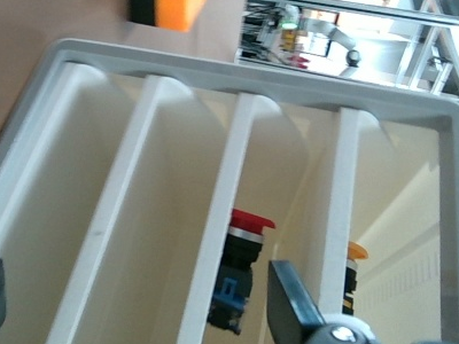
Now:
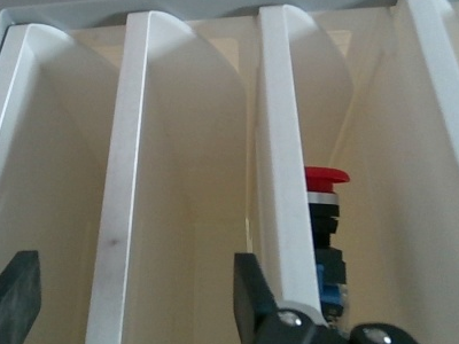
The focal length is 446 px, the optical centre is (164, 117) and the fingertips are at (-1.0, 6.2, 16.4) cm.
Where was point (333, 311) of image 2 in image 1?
[235, 313]
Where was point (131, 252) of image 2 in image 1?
[108, 244]
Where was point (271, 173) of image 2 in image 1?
[208, 213]
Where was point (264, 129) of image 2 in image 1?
[215, 182]
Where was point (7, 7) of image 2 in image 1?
[66, 49]
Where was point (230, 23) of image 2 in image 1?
[221, 94]
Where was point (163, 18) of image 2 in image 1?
[173, 83]
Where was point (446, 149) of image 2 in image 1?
[325, 227]
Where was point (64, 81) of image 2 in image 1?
[96, 104]
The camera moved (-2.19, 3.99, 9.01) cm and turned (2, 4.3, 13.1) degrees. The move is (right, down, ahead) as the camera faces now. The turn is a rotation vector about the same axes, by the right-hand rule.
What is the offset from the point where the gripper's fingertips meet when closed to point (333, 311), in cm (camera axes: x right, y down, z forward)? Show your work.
Match in image 1: (235, 313)
Lens distortion: small
Corrected for the turn = (235, 313) rotated by (-2, -4.3, -13.1) degrees = (246, 311)
Disparity in x = 246 - 333 = -87 px
Pixels from centre = 246 - 164 = 82 px
Depth = (focal length * move right - pixels from centre * move ahead) / disparity = (446 * (-2.19) - 82 * 9.01) / (-87) = (-976.74 - 738.82) / (-87) = -1715.56 / (-87) = 19.7 cm
Right of the camera = (x - centre x) * depth / focal length = (333 - 164) * 19.7 / 446 = 7.5 cm
Down from the camera = (y - centre y) * depth / focal length = (311 - 117) * 19.7 / 446 = 8.6 cm
Offset = (right, down, depth) - fingertips = (7.5, 8.6, 19.7) - (-1.0, 6.2, 16.4) = (8.5, 2.4, 3.3) cm
Between the fingers? no
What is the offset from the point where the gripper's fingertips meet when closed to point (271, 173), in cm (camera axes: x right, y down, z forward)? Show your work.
Match in image 1: (208, 213)
Lens distortion: small
Corrected for the turn = (208, 213) rotated by (-2, -4.3, -13.1) degrees = (197, 220)
Disparity in x = 197 - 271 = -74 px
Pixels from centre = 197 - 164 = 33 px
Depth = (focal length * move right - pixels from centre * move ahead) / disparity = (446 * (-2.19) - 33 * 9.01) / (-74) = (-976.74 - 297.33) / (-74) = -1274.07 / (-74) = 17.2 cm
Right of the camera = (x - centre x) * depth / focal length = (271 - 164) * 17.2 / 446 = 4.1 cm
Down from the camera = (y - centre y) * depth / focal length = (173 - 117) * 17.2 / 446 = 2.2 cm
Offset = (right, down, depth) - fingertips = (4.1, 2.2, 17.2) - (-1.0, 6.2, 16.4) = (5.1, -4.0, 0.8) cm
Between the fingers? no
